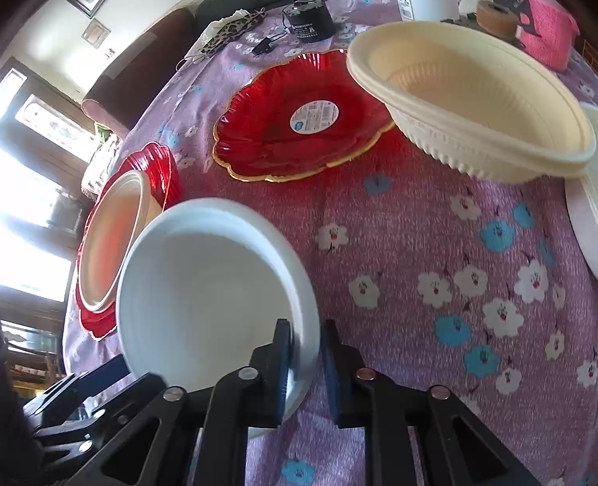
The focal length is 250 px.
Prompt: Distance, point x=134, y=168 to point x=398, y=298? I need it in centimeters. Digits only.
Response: 28

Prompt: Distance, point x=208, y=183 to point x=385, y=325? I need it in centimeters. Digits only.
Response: 18

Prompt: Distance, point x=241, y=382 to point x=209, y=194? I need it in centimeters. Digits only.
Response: 17

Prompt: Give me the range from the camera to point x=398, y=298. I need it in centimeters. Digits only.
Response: 12

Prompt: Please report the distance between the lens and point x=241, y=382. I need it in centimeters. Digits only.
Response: 7

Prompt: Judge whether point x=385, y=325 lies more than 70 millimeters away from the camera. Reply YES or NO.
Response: YES

